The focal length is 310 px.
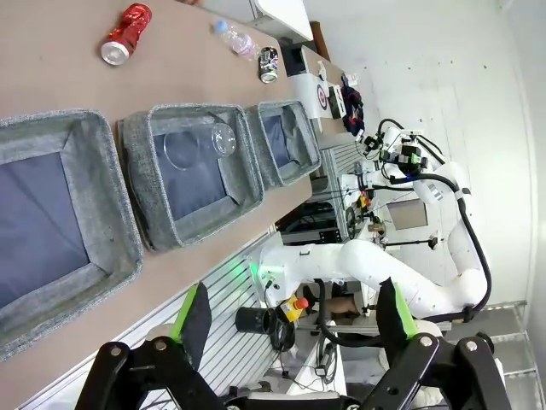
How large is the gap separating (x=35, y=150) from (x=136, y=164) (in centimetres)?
15.6

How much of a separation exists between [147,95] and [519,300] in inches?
168.46

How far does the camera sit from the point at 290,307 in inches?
41.75

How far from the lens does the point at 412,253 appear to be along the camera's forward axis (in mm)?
3398

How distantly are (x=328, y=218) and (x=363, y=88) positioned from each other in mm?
1791

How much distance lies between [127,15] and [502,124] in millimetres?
3483

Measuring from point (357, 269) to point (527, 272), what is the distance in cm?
343.3

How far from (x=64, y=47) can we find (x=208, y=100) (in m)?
0.356

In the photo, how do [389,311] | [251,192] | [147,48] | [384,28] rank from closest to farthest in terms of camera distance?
1. [389,311]
2. [147,48]
3. [251,192]
4. [384,28]

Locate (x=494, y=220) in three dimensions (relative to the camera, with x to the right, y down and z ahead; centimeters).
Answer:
(246.5, 12.0, 288.9)

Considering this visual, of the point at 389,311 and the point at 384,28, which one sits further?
the point at 384,28

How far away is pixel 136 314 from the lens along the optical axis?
0.437 m

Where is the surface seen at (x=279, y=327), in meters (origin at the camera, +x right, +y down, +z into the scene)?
(0.012, 0.414, 1.041)

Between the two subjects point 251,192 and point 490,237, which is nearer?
point 251,192

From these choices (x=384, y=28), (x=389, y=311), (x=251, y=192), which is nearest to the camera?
(x=389, y=311)

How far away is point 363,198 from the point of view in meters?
2.372

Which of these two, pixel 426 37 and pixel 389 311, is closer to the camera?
pixel 389 311

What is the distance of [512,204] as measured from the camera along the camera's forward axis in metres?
2.732

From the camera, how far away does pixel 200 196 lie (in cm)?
60.3

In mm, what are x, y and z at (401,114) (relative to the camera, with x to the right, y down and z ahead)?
(1388, -1064, 3129)

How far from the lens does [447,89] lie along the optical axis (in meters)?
2.794

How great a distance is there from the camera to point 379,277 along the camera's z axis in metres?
0.823

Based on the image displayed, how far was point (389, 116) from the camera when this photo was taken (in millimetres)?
3207
